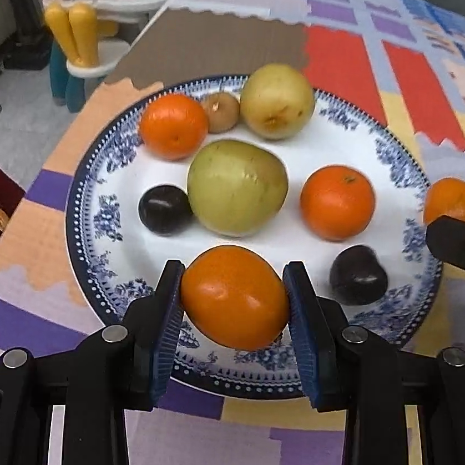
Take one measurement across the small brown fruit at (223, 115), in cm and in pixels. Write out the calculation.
Actual size ≈ 2.5 cm
Opposite edges: (217, 92), (228, 130)
Size in pixels = sqrt((228 - 217)^2 + (130 - 92)^2) = 40 px
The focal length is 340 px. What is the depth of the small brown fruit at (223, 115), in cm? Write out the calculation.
Distance = focal length * actual size / size in pixels = 340 * 2.5 / 40 = 21.2 cm
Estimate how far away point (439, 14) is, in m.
0.49
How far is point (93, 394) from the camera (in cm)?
5.7
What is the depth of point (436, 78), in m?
0.32
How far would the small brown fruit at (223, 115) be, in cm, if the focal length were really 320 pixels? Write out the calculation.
Distance = focal length * actual size / size in pixels = 320 * 2.5 / 40 = 20.0 cm
